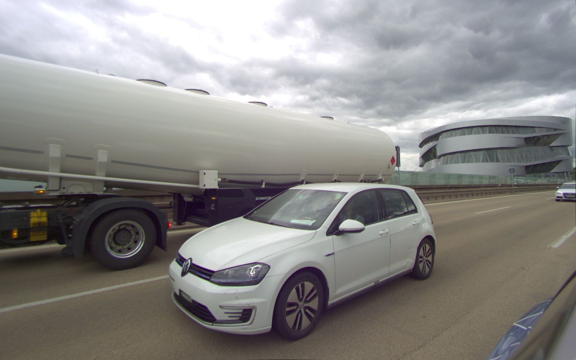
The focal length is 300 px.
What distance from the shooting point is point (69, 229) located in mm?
4950

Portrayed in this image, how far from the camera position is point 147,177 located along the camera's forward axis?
5.73 m

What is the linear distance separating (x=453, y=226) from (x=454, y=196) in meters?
17.6

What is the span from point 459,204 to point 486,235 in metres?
11.0

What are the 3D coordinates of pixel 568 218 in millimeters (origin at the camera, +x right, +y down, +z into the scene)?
(10995, 1572, 11515)

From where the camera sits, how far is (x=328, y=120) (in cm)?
887

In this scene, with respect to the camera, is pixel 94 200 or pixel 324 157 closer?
pixel 94 200

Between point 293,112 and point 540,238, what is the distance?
706cm

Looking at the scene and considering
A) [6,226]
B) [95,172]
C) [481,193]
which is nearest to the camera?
[6,226]

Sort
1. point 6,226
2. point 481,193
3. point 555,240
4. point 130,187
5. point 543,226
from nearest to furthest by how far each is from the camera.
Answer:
point 6,226 → point 130,187 → point 555,240 → point 543,226 → point 481,193

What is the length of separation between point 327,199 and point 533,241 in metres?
5.98

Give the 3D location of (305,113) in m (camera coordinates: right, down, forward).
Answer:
(0.64, -1.78, 8.69)

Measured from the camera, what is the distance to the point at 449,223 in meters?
10.0

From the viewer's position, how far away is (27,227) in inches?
186

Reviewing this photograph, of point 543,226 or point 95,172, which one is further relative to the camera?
point 543,226

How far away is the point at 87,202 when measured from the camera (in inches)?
223

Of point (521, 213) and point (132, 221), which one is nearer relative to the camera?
point (132, 221)

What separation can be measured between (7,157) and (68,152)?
2.78 feet

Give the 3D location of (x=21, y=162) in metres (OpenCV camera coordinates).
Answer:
(-4.01, -0.21, 4.54)

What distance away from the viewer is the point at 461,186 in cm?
2789

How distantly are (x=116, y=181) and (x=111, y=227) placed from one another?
1.07m

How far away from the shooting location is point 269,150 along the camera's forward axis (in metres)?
6.93

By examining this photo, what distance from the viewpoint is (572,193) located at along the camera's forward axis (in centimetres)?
2222
